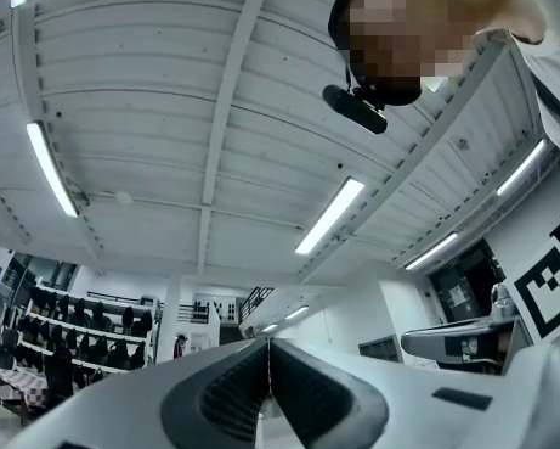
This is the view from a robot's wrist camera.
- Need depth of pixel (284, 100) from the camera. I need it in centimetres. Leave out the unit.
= 149
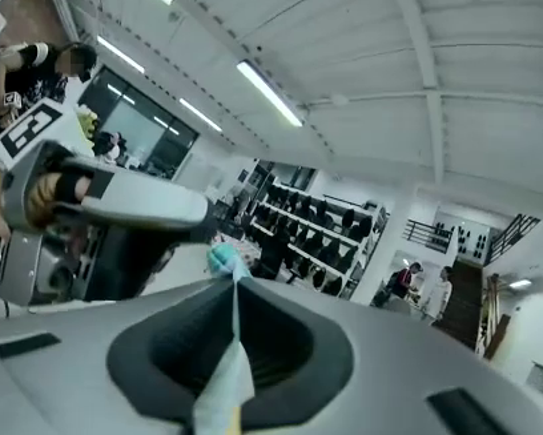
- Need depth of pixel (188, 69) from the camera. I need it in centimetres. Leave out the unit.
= 294
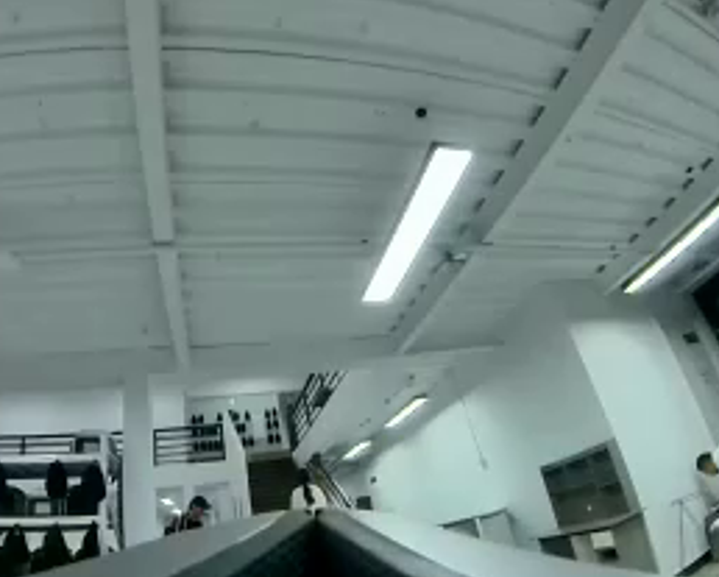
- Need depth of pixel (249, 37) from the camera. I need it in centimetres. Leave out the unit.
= 160
